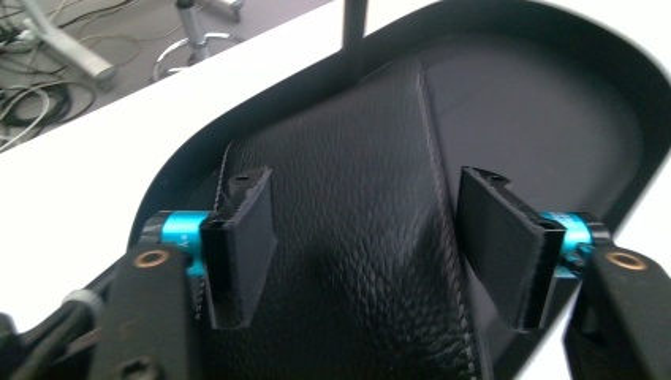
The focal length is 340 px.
[request] checking depth order, the point at (x=374, y=268) or the point at (x=173, y=100) nearer the camera?
Options: the point at (x=374, y=268) | the point at (x=173, y=100)
[reply] the point at (x=374, y=268)
[request] How far from the camera would you say the point at (x=443, y=301) is?
Options: 14.4 cm | 9.3 cm | 22.2 cm | 6.0 cm
[reply] 9.3 cm
[request] Roughly how much farther back than the point at (x=219, y=293) is the point at (x=54, y=34)?
Options: 184.2 cm | 112.7 cm | 301.2 cm | 492.5 cm
[reply] 112.7 cm
[request] Tell me the distance between the camera and the point at (x=394, y=295).
Options: 9.9 cm | 13.9 cm | 7.0 cm
[reply] 9.9 cm
